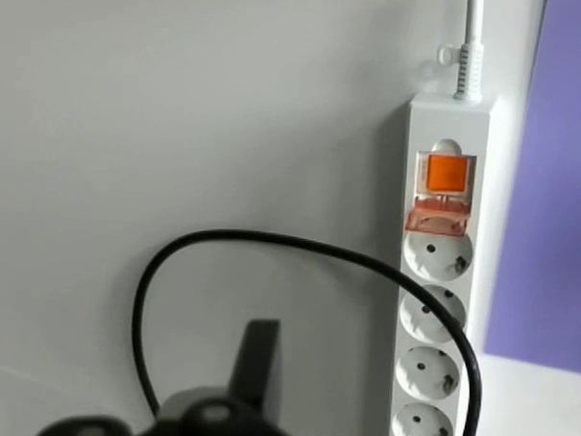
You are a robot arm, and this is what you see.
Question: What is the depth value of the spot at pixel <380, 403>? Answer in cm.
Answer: Maybe 50.4 cm.

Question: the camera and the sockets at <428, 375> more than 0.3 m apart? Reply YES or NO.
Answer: YES.

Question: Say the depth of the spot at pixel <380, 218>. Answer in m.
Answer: Close to 0.454 m.

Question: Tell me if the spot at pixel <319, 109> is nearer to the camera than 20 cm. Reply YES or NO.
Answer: NO.

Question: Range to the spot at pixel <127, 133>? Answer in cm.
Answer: 50.1 cm from the camera.

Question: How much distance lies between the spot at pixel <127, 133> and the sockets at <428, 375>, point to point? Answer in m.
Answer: Somewhere around 0.263 m.

